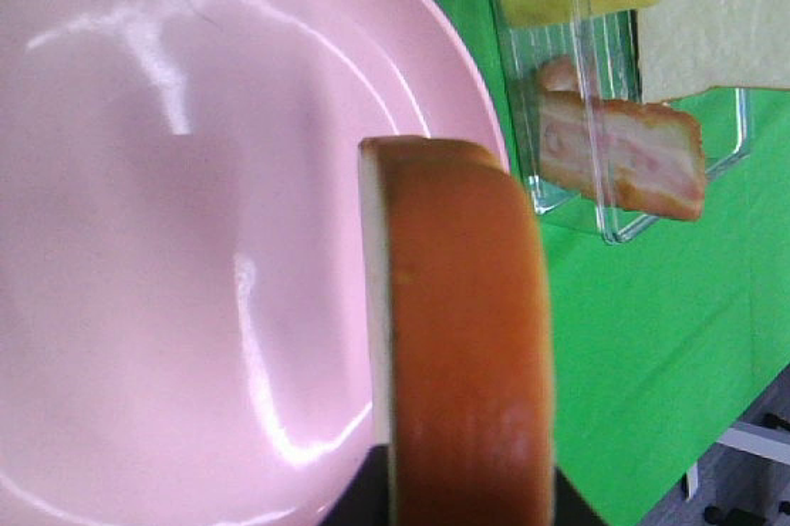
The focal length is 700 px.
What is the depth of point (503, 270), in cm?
7.6
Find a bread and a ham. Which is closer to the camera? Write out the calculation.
Bread: at (459, 294), depth ≈ 7.4 cm
Ham: at (645, 169), depth ≈ 26.9 cm
Depths: 7.4 < 26.9
Closer to the camera: bread
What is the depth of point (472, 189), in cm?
8.0
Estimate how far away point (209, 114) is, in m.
0.211
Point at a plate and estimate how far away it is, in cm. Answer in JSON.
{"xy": [188, 408], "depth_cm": 22.0}
